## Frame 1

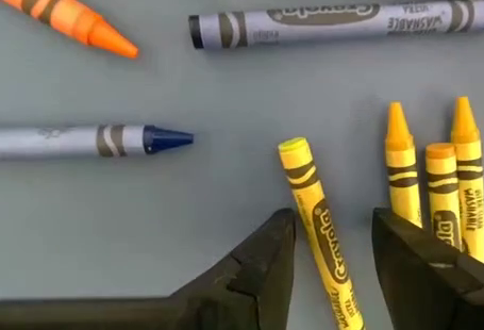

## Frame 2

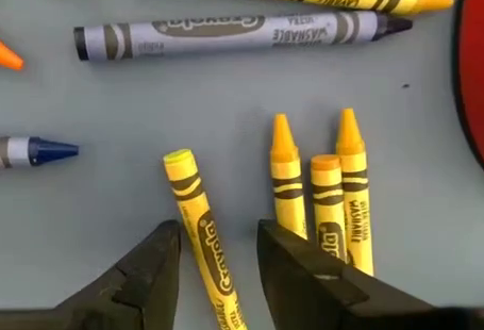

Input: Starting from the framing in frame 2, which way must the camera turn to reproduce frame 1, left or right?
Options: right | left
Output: left
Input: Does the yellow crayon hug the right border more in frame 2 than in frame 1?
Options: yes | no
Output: no
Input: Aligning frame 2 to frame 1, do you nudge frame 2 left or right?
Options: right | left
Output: right
